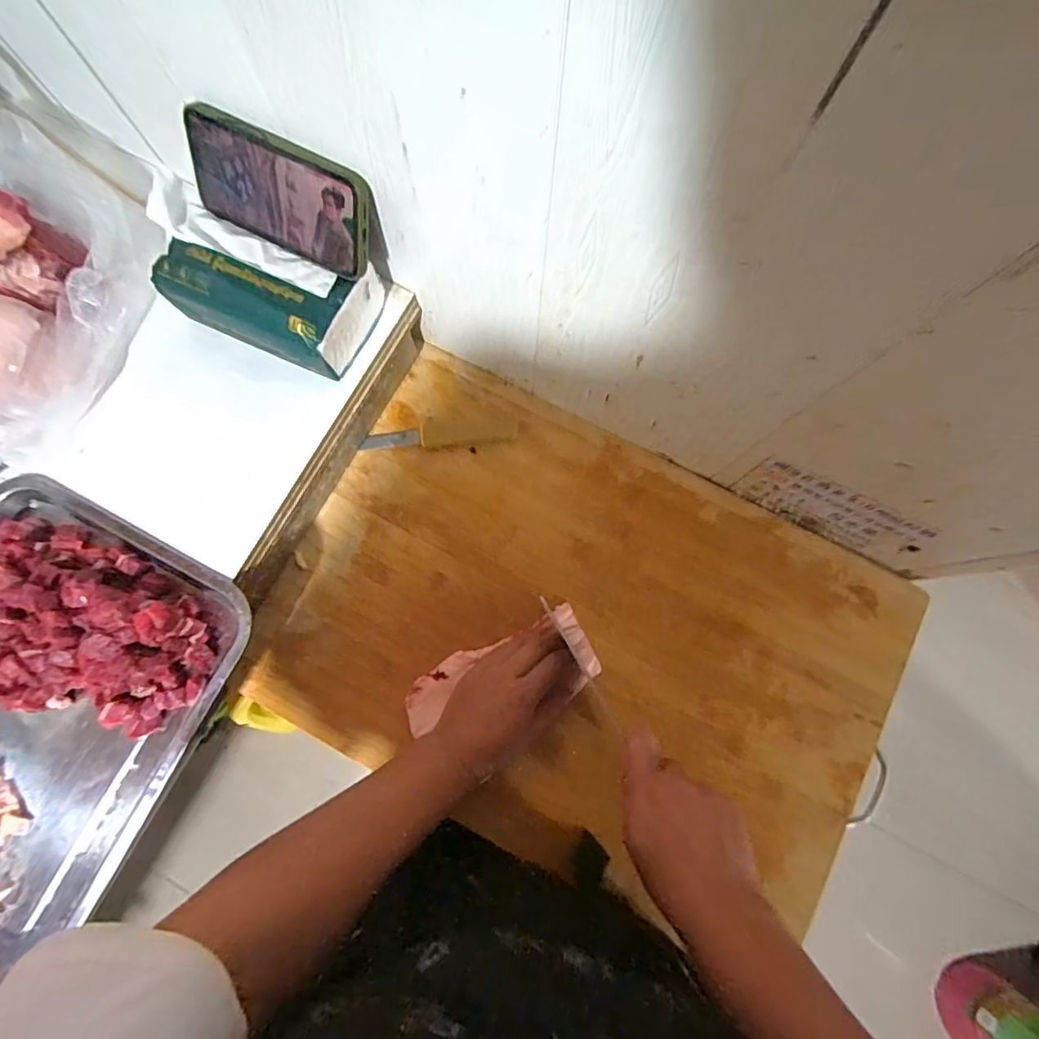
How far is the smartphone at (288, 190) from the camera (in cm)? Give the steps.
Opposite edges: (188, 145), (368, 233)
Actual span parallel to the image plane ≈ 14.7 cm
Span in the image = √((368 - 188)² + (233 - 145)²) = 200 px
Focal length ≈ 530 px
Distance = focal length · actual span / span in the image = 530 · 14.7 / 200 = 39.0 cm
